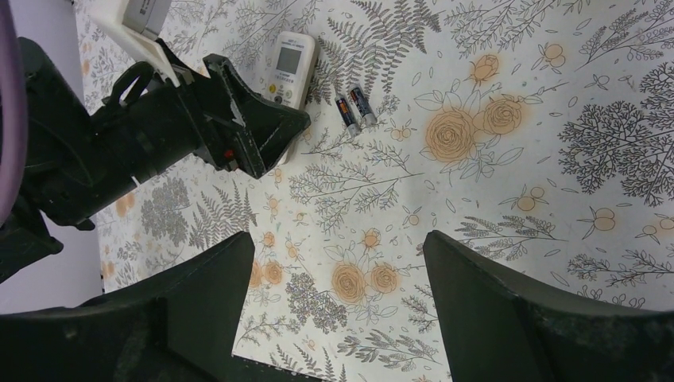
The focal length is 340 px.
Measured from the camera, pixel (x=391, y=176) is 312mm away.
The distance between the lens and pixel (x=188, y=138) is 270mm.
Of pixel (x=169, y=302) and pixel (x=261, y=366), the one nearer the lens is pixel (x=169, y=302).
Pixel (x=455, y=16) appears at a camera distance of 271mm.
A straight line from pixel (x=188, y=138) to pixel (x=455, y=16) would be 232mm long.
